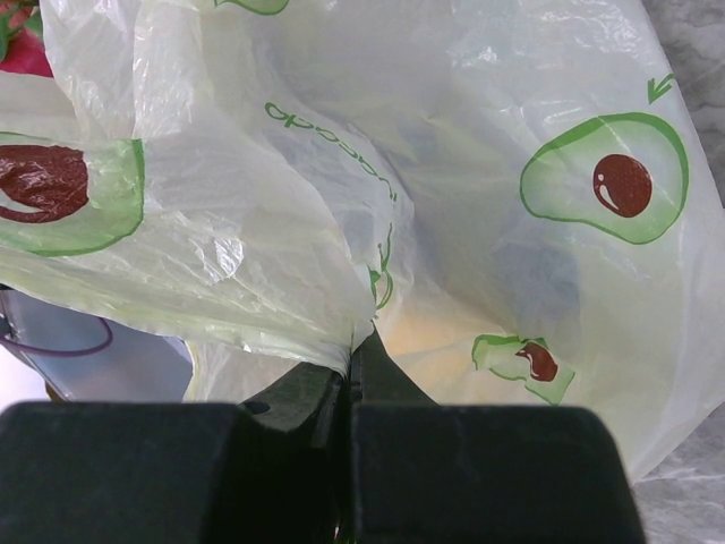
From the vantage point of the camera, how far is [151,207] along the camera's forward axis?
0.396 ft

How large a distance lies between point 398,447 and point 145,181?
0.386ft

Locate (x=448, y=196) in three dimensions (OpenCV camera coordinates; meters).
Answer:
(0.036, -0.035, 0.210)

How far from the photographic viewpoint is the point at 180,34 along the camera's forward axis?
14.4 centimetres

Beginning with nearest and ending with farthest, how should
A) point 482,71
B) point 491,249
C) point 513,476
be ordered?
point 513,476 → point 482,71 → point 491,249

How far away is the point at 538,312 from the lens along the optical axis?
0.682ft

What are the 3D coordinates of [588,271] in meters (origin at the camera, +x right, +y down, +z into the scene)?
(0.092, 0.001, 0.187)

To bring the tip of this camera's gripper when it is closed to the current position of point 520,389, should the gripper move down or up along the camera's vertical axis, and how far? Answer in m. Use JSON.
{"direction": "down", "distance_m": 0.040}

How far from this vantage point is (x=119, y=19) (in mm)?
159

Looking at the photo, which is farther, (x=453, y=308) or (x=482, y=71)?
(x=453, y=308)

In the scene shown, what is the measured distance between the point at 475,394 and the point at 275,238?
0.145 meters

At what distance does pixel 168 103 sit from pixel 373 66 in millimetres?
97

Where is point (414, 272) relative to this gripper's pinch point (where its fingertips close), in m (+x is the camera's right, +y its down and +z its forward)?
(0.026, -0.017, 0.071)

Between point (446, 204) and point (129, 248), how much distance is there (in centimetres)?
13.9

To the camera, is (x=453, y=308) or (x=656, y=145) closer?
(x=656, y=145)

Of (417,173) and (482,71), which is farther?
(417,173)

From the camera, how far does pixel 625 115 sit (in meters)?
0.165

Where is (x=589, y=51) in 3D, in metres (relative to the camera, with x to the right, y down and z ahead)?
(0.085, -0.085, 0.171)

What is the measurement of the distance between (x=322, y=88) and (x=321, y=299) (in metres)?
0.121

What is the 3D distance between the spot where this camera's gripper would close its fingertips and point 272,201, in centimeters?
5.0

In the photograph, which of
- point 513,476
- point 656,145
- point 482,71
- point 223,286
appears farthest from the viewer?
point 482,71

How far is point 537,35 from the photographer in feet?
0.584

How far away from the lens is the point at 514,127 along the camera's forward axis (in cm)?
18.6

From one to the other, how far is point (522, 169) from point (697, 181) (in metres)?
0.062

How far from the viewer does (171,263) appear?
11.8cm

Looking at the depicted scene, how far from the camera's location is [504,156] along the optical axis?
192 millimetres

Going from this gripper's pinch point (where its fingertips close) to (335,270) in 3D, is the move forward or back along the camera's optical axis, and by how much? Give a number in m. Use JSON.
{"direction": "back", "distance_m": 0.026}
